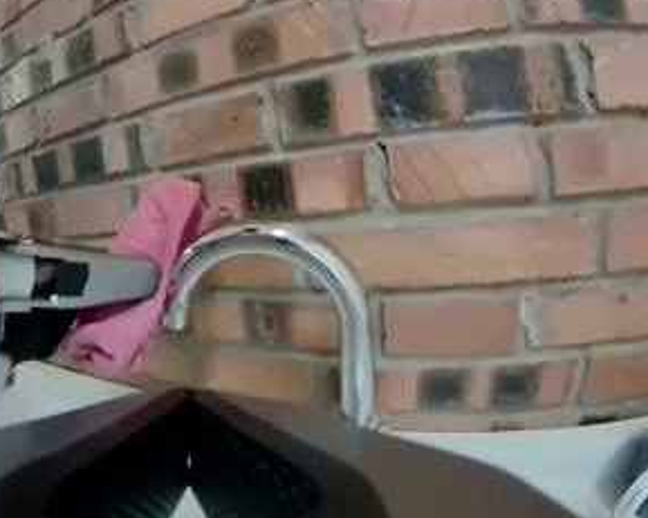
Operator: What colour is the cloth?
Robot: Pink
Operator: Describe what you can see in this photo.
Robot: A curved, shiny metal faucet stands in front of a brick wall with some dark patches on the bricks. To its left, a pink cloth is next to a grey mechanical part, and dark gripper parts fill the bottom of the view. Pale surfaces show at the lower left and lower right.
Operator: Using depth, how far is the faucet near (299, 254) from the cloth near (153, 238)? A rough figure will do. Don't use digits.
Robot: ten centimetres
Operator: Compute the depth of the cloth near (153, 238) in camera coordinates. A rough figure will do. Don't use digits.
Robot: twenty centimetres
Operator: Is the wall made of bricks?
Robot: Yes, it is.
